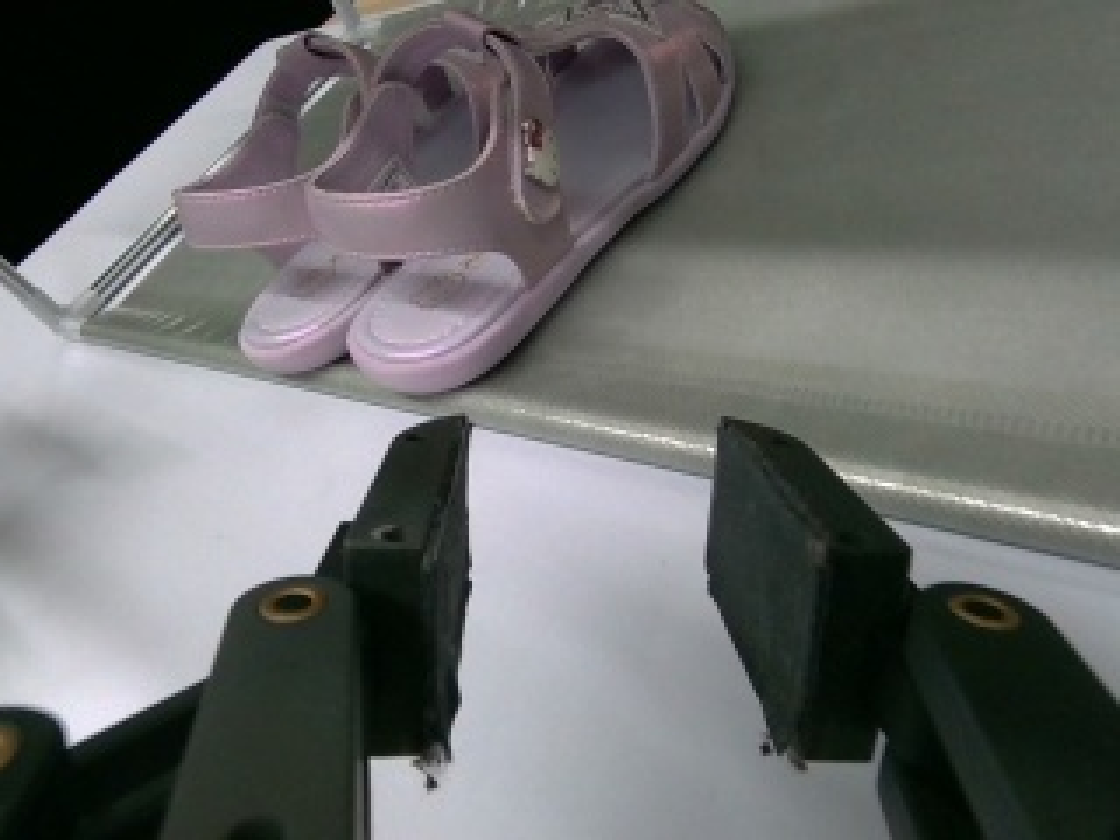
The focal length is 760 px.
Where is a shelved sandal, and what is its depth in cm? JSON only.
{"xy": [614, 85], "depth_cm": 28.2}
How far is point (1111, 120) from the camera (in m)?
0.176
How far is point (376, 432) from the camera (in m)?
0.231
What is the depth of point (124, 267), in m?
0.400
